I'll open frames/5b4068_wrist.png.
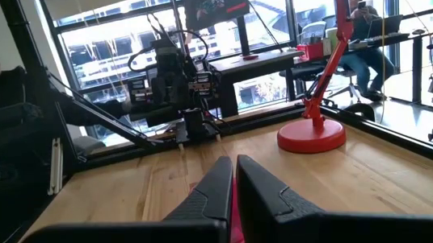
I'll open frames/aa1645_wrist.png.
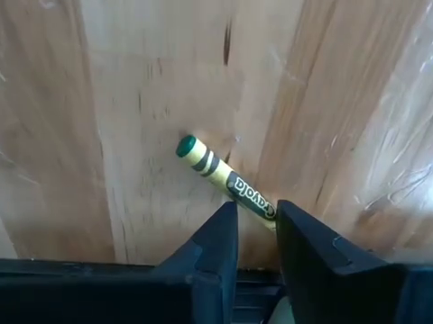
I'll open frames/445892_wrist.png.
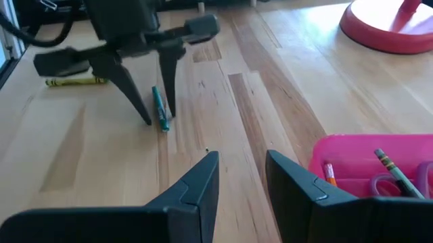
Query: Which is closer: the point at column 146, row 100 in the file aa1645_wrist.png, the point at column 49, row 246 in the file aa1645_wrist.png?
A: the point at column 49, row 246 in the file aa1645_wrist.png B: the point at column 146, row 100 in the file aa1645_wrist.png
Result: B
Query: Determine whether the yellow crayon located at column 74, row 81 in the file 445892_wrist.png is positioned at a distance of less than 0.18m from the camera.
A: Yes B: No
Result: B
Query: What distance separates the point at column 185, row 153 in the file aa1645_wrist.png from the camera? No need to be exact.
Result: 0.1m
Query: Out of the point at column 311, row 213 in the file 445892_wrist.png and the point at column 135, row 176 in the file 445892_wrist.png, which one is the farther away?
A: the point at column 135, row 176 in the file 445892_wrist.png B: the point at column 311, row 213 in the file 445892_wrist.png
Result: A
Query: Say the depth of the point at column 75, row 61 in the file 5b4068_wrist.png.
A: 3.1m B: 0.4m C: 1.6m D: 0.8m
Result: A
